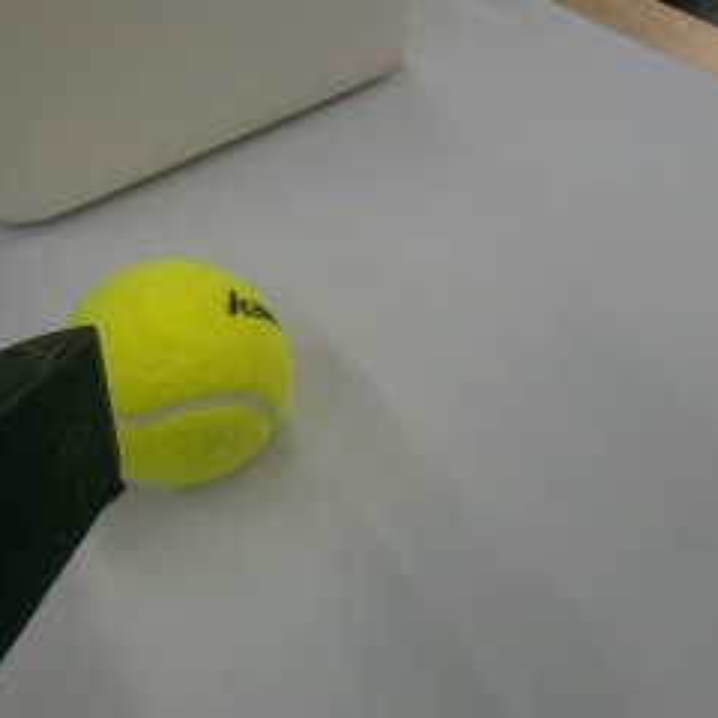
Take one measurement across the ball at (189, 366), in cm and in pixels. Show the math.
Actual span ≈ 6.2 cm
Edge pixels: (152, 261), (227, 470)
Span in the image = √((227 − 152)² + (470 − 261)²) = 222 px
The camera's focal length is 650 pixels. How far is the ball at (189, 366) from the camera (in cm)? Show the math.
Depth = focal length × actual span / span in the image = 650 × 6.2 / 222 = 18.2 cm
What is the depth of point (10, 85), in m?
0.23
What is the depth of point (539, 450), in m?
0.22
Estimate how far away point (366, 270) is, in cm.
26.9
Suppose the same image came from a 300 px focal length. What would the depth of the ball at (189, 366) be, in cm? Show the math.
Depth = focal length × actual span / span in the image = 300 × 6.2 / 222 = 8.4 cm
